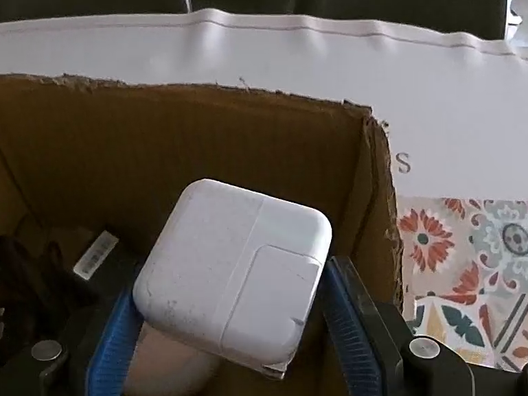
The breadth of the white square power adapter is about 42 millimetres.
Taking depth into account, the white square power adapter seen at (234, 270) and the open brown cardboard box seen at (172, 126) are 114 millimetres apart.
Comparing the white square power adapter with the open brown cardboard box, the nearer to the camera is the white square power adapter.
